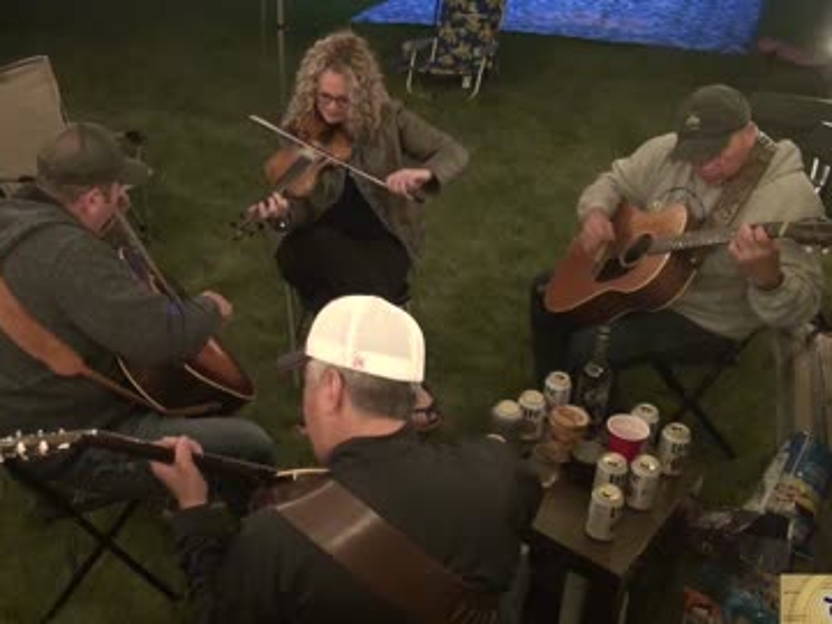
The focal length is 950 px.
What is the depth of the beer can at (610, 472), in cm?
279.3
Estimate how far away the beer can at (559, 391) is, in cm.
313.5
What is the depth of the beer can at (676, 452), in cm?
293.6
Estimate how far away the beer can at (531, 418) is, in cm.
305.8
